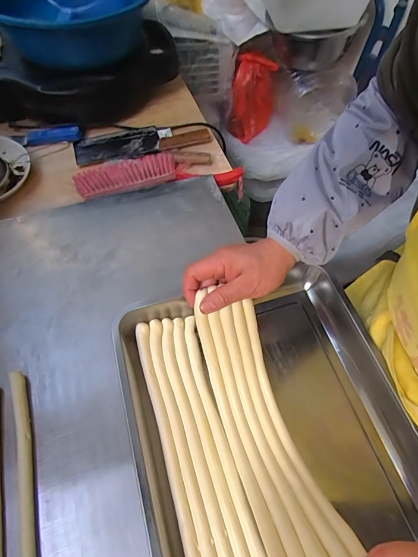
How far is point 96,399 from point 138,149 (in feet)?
1.789

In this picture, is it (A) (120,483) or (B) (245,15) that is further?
(B) (245,15)

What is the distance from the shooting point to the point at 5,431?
460 mm

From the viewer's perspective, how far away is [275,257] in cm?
41.6

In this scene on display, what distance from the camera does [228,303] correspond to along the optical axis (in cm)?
41.6

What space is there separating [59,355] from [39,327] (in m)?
0.056

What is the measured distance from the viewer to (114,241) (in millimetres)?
612

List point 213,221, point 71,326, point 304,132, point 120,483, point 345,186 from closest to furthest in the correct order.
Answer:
point 345,186, point 120,483, point 71,326, point 213,221, point 304,132

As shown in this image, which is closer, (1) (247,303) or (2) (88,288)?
(1) (247,303)

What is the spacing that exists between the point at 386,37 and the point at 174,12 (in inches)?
24.40

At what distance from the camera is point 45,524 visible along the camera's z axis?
0.402 metres

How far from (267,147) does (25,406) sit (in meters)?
1.102

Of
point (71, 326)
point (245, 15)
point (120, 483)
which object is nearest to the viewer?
point (120, 483)

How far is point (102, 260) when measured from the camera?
58.7 centimetres

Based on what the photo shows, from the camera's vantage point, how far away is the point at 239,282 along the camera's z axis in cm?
40.9

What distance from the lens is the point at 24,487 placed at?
16.70 inches

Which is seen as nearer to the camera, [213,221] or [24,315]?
[24,315]

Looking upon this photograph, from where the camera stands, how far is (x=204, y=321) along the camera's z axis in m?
0.429

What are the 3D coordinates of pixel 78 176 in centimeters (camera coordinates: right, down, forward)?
(-25.8, -20.2, 69.7)

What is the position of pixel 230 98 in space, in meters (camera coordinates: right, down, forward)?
(0.073, -0.603, 1.177)

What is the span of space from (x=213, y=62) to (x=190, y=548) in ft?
4.099

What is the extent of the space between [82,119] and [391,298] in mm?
727

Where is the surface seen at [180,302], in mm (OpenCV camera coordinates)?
(-43, 36, 523)
